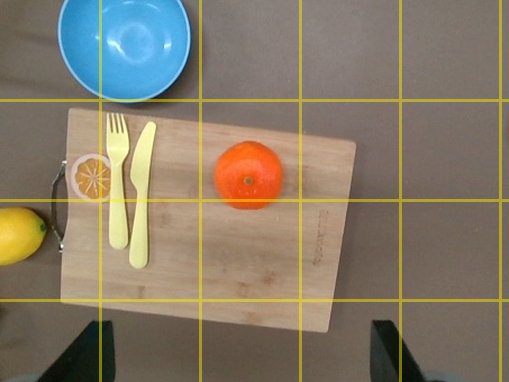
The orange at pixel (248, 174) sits 44.7cm from the camera.
